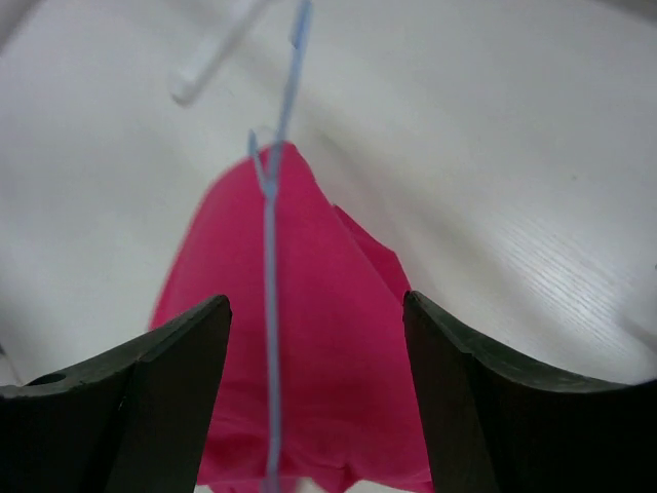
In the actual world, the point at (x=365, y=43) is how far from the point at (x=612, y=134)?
24.9 cm
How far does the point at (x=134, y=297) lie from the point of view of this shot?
45.5 cm
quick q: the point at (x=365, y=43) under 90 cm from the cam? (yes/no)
Yes
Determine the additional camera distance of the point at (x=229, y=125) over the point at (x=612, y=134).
12.1 cm
